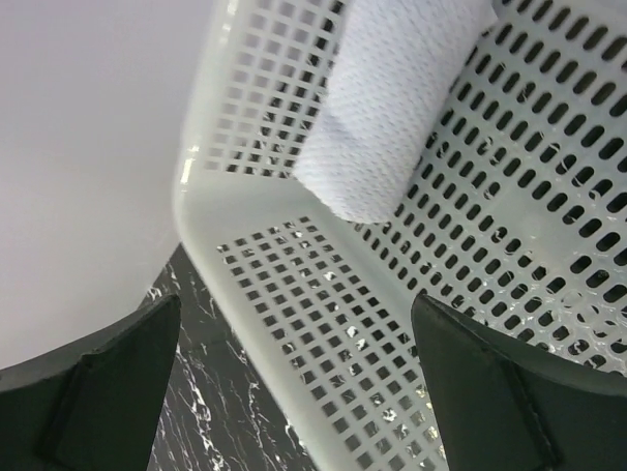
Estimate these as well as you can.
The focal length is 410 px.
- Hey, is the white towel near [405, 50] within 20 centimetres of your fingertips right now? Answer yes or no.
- Yes.
